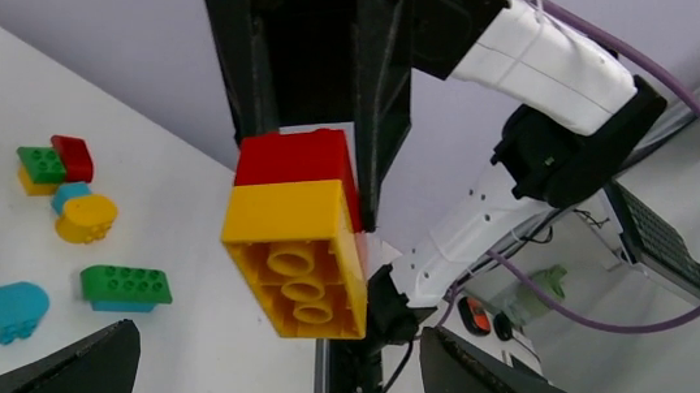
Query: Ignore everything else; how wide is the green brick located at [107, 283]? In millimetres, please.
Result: 36 mm
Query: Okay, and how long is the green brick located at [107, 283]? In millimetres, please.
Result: 85 mm
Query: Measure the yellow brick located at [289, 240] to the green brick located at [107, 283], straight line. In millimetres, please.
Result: 415 mm
